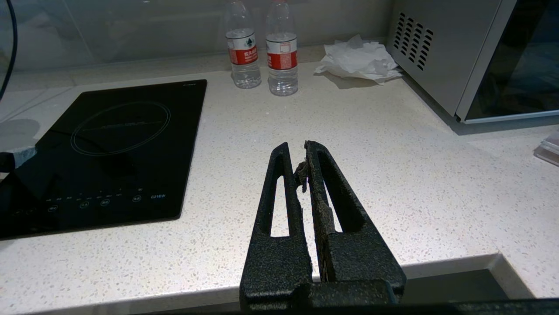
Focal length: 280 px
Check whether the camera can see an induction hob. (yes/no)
yes

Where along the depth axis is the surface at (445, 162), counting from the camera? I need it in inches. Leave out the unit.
17.9

